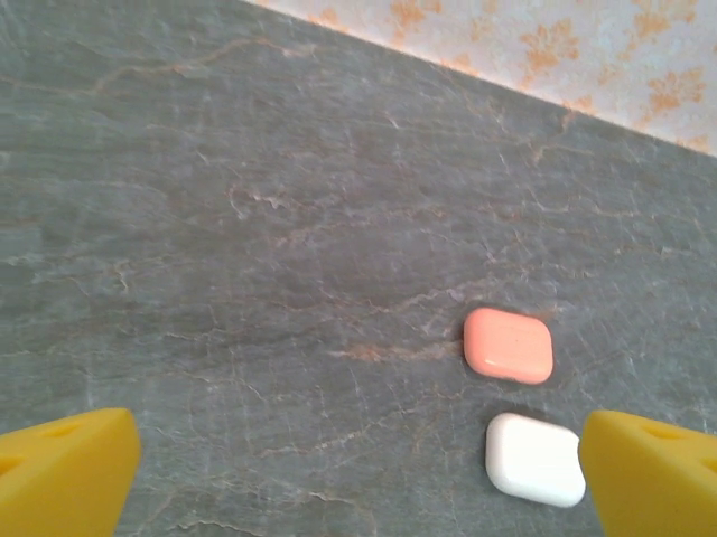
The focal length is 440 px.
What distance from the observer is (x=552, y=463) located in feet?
0.821

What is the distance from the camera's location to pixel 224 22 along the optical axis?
1.288 feet

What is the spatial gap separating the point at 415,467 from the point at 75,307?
215 mm

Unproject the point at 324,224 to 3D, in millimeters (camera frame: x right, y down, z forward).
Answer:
(-20, -32, 315)

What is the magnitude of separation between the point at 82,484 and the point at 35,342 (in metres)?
0.205

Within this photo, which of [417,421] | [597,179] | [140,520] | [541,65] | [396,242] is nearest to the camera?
[140,520]

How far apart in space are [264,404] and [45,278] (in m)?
0.147

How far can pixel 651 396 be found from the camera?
31.0cm

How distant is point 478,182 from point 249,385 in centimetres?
24.7

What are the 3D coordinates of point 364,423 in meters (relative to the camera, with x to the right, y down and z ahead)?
(0.007, 0.090, 0.256)

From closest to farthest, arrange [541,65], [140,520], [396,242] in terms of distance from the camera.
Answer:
[140,520]
[396,242]
[541,65]

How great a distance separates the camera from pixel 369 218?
32.6cm

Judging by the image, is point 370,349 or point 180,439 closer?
point 180,439

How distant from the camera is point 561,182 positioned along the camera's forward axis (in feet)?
1.295

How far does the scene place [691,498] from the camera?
0.064 meters

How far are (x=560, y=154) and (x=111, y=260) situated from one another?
38.7 centimetres

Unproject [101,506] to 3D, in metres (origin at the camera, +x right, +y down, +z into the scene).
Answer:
(-0.046, 0.044, 0.080)

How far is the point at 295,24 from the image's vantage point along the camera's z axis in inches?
16.33

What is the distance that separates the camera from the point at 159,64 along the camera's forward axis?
352 millimetres

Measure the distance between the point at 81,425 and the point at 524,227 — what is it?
34.2 centimetres

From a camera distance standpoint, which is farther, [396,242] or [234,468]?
[396,242]

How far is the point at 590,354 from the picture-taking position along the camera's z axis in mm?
315

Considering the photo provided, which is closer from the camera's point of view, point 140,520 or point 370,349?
point 140,520
